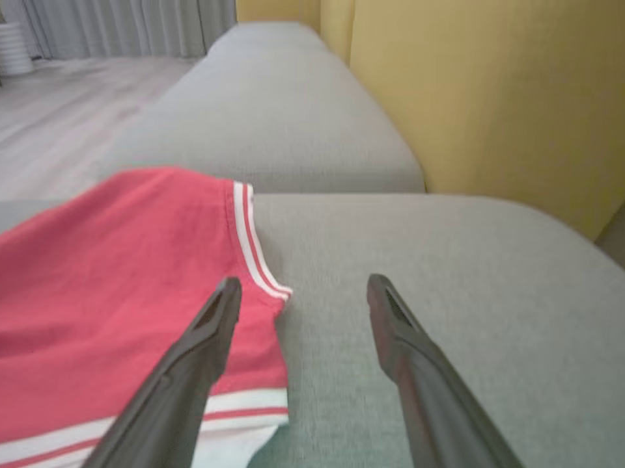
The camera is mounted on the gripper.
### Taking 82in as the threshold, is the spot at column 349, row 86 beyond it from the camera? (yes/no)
no

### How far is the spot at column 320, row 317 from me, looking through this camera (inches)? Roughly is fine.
9

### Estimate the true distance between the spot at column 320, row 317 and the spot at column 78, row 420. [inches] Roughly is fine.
6

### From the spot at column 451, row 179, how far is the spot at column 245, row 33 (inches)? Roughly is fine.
64

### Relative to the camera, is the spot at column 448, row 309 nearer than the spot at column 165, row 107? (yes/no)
yes

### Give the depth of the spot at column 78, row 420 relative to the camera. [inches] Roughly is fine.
6

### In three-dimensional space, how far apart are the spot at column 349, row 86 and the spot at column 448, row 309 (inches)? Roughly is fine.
30

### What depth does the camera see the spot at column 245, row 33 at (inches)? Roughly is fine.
68

